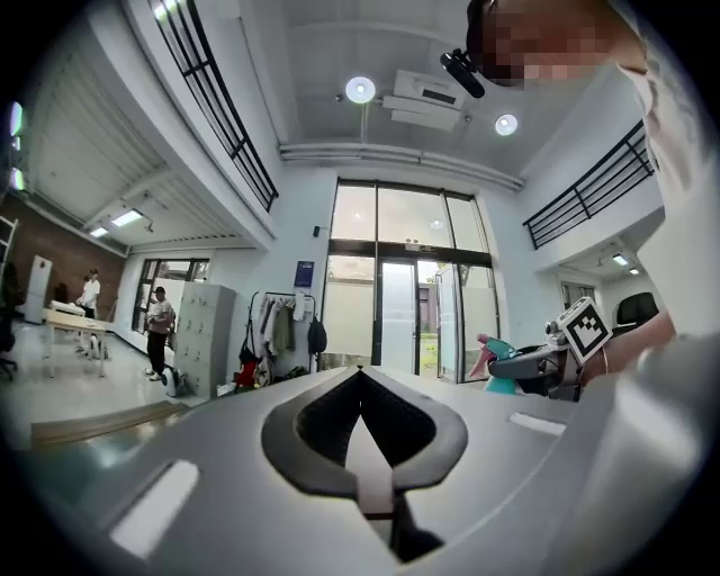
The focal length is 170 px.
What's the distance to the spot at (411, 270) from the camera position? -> 3.05 metres
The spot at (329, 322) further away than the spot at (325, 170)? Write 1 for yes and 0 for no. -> 0
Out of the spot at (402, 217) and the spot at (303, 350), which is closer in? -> The spot at (303, 350)
